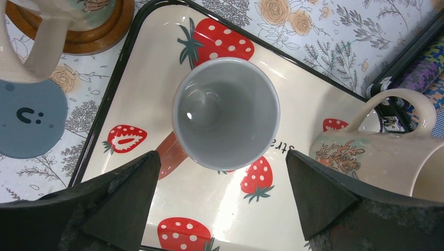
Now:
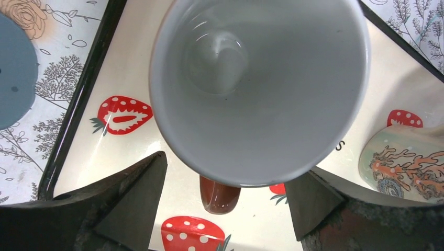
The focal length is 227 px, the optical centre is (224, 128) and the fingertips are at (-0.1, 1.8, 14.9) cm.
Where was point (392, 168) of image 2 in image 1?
[327, 159]
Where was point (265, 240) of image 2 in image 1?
[244, 236]
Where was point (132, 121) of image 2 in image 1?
[131, 142]
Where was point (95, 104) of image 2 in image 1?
[106, 131]
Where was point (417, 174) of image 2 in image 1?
[340, 158]
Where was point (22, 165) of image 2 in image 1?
[51, 182]
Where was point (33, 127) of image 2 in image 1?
[61, 152]
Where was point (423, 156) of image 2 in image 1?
[342, 145]
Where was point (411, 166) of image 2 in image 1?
[336, 154]
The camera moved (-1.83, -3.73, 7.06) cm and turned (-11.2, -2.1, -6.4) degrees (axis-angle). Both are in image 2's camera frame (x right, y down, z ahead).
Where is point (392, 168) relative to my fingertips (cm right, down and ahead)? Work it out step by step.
In image 1: (327, 159)
Lens distortion: small
Corrected for the turn = (327, 159) rotated by (11.2, 2.1, 6.4) degrees = (334, 126)
Disparity in x = 334 - 392 = -58 px
Pixels from centre = 334 - 224 = 110 px
Depth = (focal length * move right - pixels from centre * move ahead) / disparity = (227 * (-1.83) - 110 * 7.06) / (-58) = (-415.41 - 776.6) / (-58) = -1192.01 / (-58) = 20.6 cm
Right of the camera: about 15.5 cm
Down from the camera: about 3.7 cm
Offset = (right, down, depth) - fingertips = (15.5, 3.7, 20.6) - (-0.1, 1.8, 14.9) = (15.6, 1.9, 5.7) cm
Between the fingers? no
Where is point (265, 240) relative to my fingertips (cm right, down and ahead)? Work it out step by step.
In image 1: (244, 236)
Lens distortion: small
Corrected for the turn = (244, 236) rotated by (11.2, 2.1, 6.4) degrees = (242, 188)
Disparity in y = 188 - 240 = -52 px
Pixels from centre = 188 - 128 = 60 px
Depth = (focal length * move down - pixels from centre * move ahead) / disparity = (227 * (-3.73) - 60 * 7.06) / (-52) = (-846.71 - 423.6) / (-52) = -1270.31 / (-52) = 24.4 cm
Right of the camera: about 4.5 cm
Down from the camera: about 12.2 cm
Offset = (right, down, depth) - fingertips = (4.5, 12.2, 24.4) - (-0.1, 1.8, 14.9) = (4.6, 10.4, 9.5) cm
Between the fingers? no
